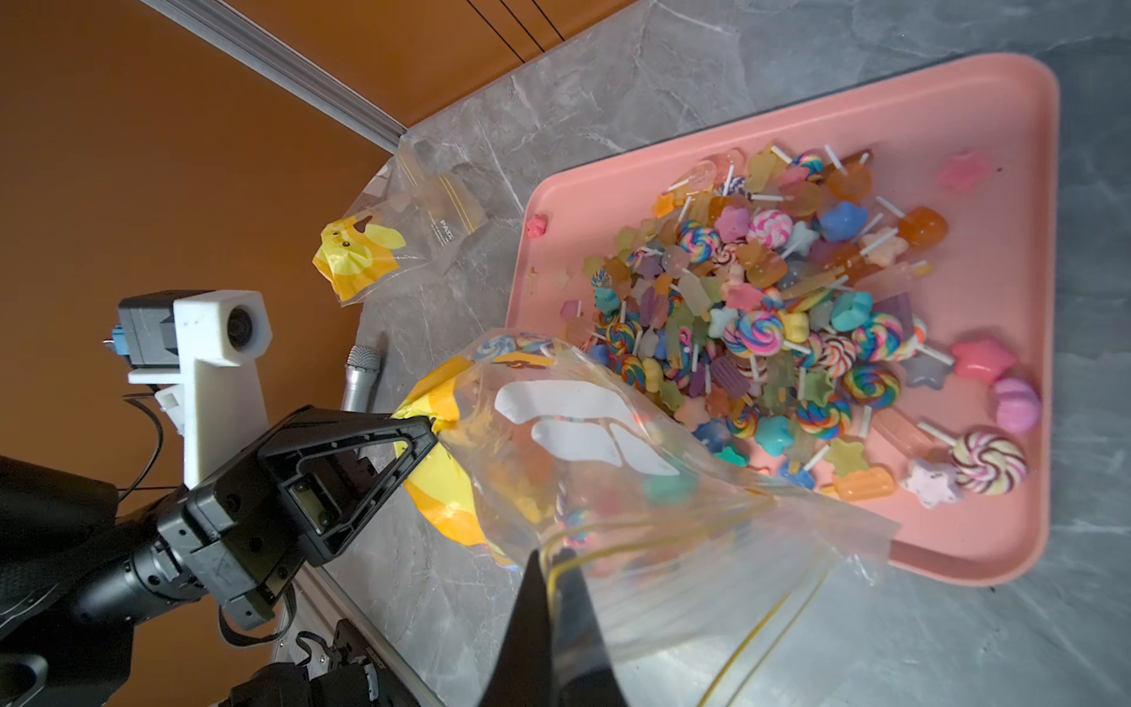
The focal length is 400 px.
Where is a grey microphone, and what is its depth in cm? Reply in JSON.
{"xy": [363, 364], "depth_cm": 58.9}
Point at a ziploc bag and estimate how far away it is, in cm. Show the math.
Location: (386, 248)
Opposite edges: (338, 298), (455, 175)
Size in pixels = √((455 - 338)² + (298 - 175)²) = 170 px
Actual size ≈ 20.6 cm
Depth = focal length × actual size / size in pixels = 400 × 20.6 / 170 = 48.5 cm
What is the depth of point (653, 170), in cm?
36.5
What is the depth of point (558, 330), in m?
0.400
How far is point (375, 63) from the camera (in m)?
0.626
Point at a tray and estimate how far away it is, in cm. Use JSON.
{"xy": [984, 104], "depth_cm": 22.8}
